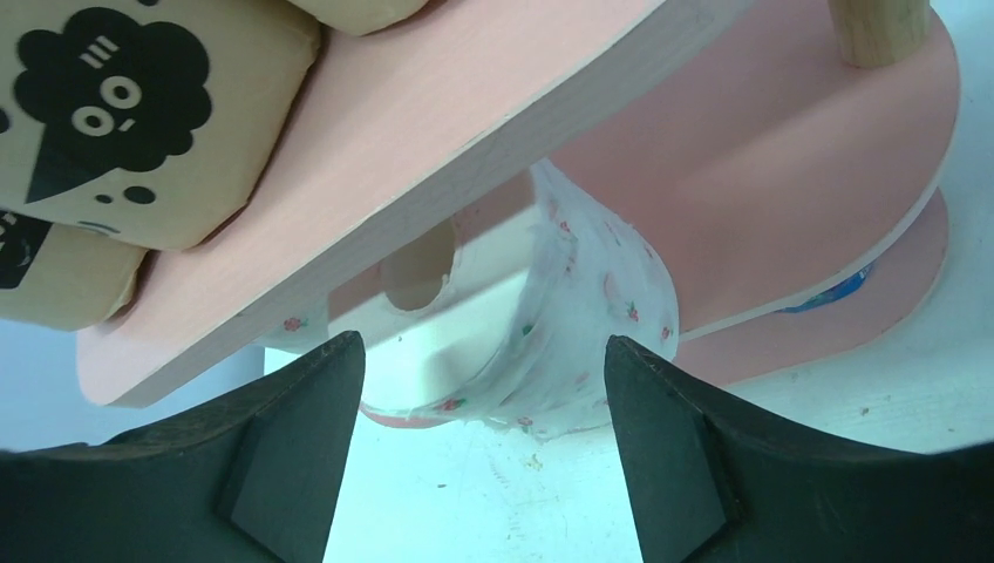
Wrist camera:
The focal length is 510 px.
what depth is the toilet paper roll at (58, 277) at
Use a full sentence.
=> In camera coordinates, the toilet paper roll at (58, 277) has a depth of 19.7 cm.
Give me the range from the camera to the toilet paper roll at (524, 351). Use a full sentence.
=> From the lens, the toilet paper roll at (524, 351) is about 15.7 cm away.
